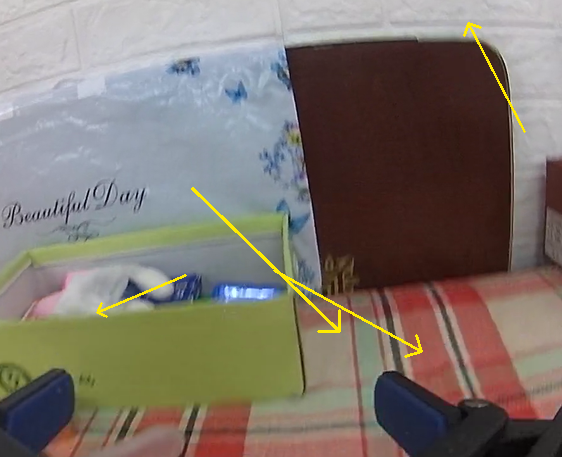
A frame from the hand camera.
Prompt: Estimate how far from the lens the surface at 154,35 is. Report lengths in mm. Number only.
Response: 419

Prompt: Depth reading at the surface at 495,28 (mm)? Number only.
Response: 412

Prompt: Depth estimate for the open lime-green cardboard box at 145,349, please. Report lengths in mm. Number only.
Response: 308

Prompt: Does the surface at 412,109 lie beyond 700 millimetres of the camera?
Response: No

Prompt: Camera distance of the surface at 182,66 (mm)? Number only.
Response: 410

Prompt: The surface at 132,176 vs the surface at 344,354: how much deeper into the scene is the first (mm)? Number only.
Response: 68

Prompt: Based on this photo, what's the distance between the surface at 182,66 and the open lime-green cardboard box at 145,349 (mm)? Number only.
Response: 256

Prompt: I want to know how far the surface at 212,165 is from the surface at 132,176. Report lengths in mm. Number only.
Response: 80

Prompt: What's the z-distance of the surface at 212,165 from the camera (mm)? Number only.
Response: 434

